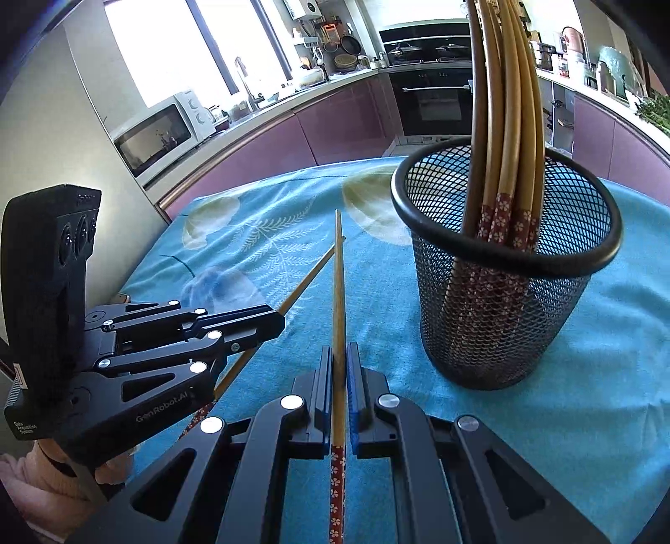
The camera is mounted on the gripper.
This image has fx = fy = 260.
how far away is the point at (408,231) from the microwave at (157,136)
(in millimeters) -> about 922 millimeters
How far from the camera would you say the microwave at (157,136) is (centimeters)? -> about 60.5 centimeters
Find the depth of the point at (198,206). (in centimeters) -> about 41.7 centimeters
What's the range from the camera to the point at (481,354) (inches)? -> about 4.0 inches
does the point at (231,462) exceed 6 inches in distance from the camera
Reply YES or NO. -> NO
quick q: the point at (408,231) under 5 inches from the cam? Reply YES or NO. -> NO
